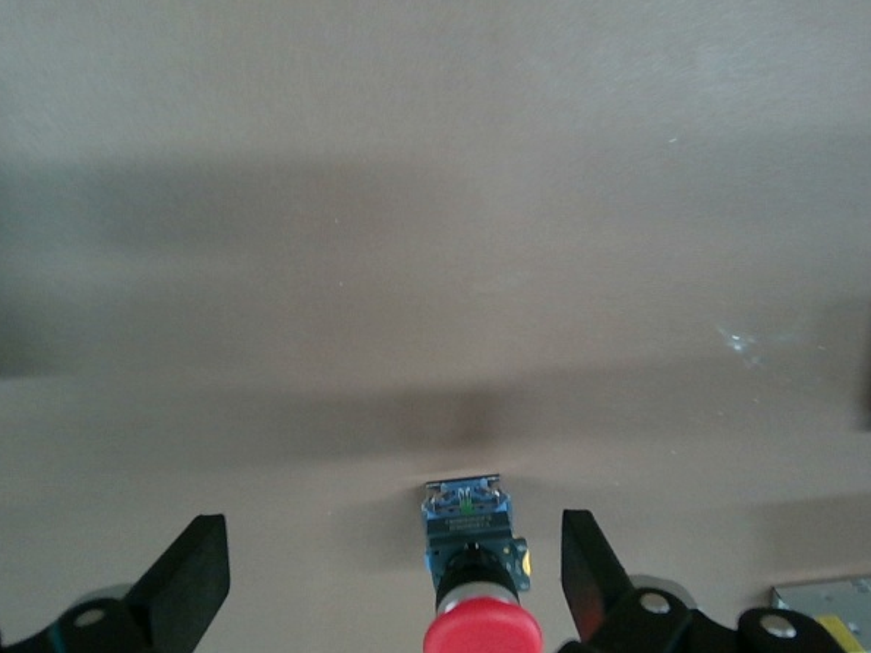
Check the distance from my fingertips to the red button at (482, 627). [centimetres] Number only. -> 4.7
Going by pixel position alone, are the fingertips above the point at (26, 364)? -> no
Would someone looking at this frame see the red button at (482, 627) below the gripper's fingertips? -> yes
